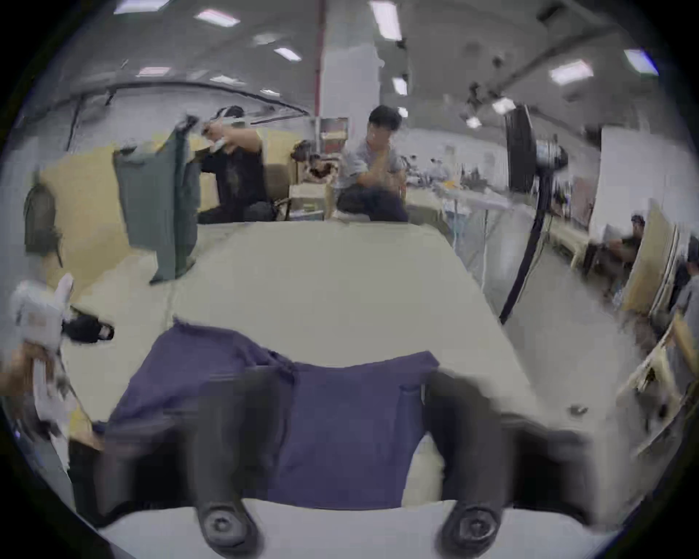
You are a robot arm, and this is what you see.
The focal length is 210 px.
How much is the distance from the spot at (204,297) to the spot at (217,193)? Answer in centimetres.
They're about 100.2 cm apart.
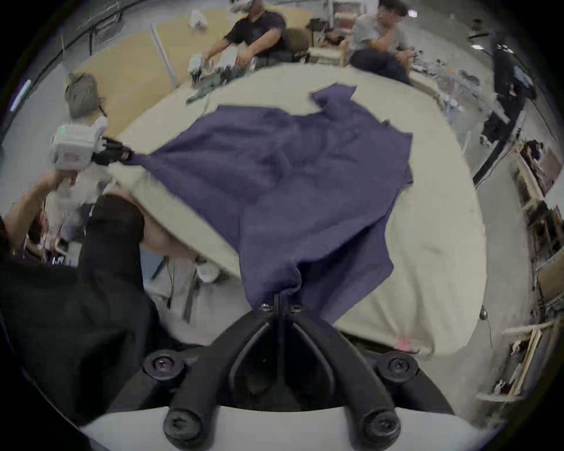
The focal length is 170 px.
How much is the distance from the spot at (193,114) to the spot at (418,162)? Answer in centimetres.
They're about 70.9 cm apart.
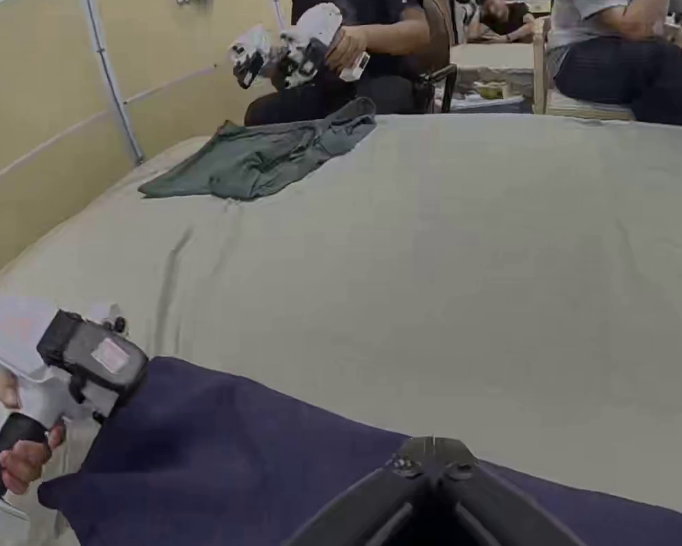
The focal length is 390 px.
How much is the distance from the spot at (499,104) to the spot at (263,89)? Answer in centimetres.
They're about 122.8 cm apart.
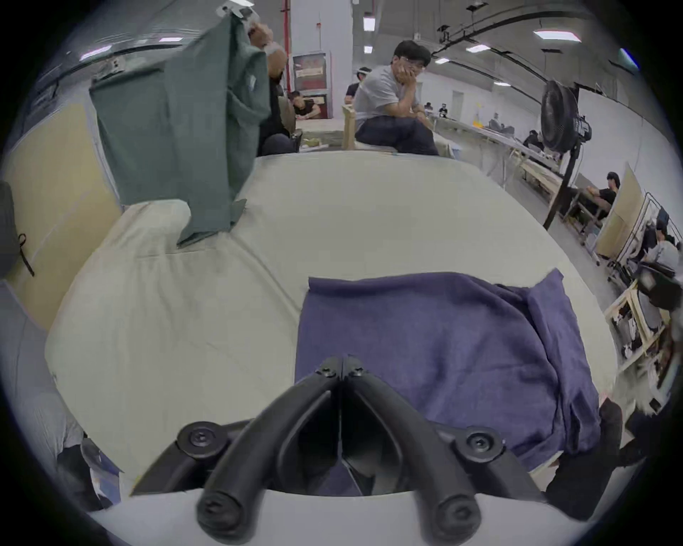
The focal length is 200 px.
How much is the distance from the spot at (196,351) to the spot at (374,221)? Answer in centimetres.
They're about 42.7 cm apart.
